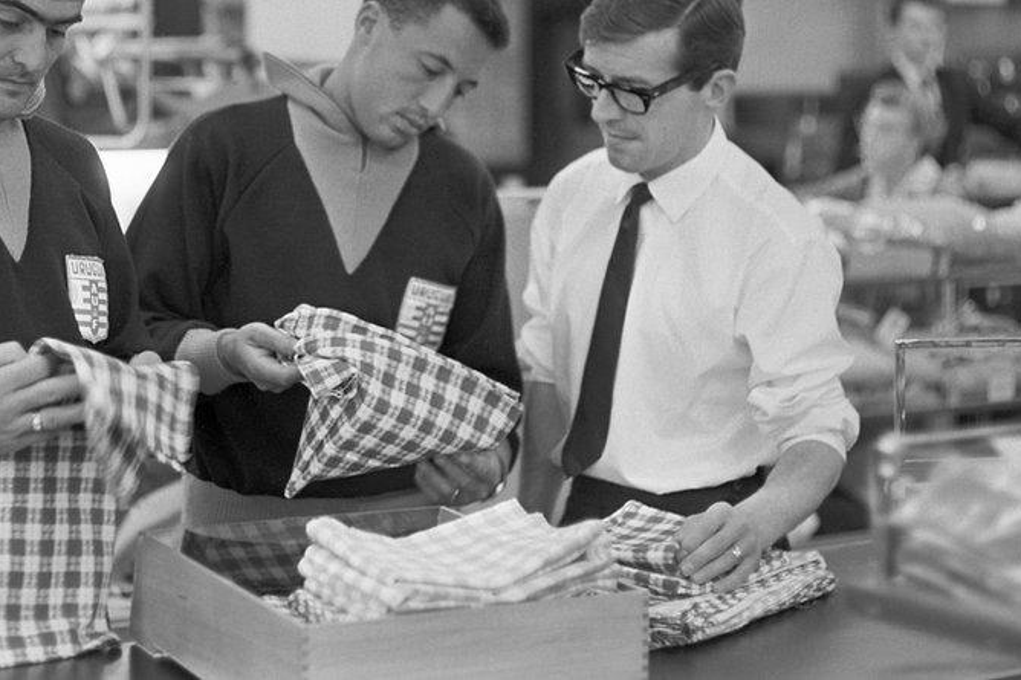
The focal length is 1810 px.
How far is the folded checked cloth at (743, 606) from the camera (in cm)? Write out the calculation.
Edges: (617, 576), (835, 576)
Real size ≈ 27.0 cm
Size in the image = 835 - 617 = 218 px
Depth = focal length · real size / size in the image = 1810 · 27.0 / 218 = 224.2 cm
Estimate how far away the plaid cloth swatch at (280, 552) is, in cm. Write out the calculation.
Edges: (181, 542), (441, 520)
Real size ≈ 32.0 cm
Size in the image = √((441 - 181)² + (542 - 520)²) = 261 px
Depth = focal length · real size / size in the image = 1810 · 32.0 / 261 = 221.9 cm
